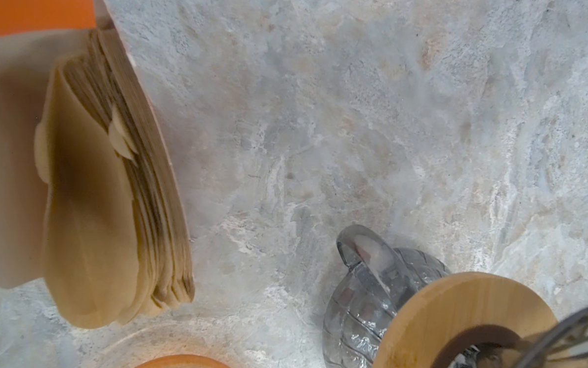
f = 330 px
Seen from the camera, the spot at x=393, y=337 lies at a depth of one hundred thirty millimetres.
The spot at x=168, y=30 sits two hundred thirty-four millimetres from the camera.
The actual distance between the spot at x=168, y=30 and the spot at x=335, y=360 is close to two hundred twenty-four millimetres.
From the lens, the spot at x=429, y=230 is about two hundred forty-six millimetres away.
